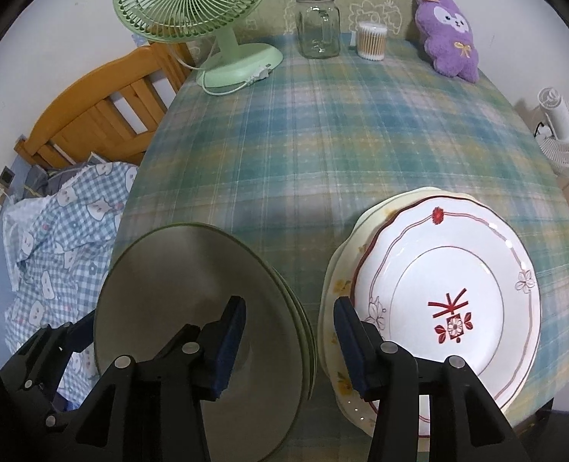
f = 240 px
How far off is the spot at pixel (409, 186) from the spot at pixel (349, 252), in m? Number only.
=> 0.120
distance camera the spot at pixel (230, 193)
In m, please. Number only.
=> 0.239
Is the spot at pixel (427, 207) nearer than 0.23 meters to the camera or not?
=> Yes.
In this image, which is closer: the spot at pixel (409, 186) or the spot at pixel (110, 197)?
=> spot at pixel (409, 186)
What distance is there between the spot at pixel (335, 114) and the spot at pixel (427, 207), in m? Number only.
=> 0.184
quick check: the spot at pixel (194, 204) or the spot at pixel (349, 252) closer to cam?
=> spot at pixel (349, 252)
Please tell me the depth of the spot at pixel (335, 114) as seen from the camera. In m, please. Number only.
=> 0.271
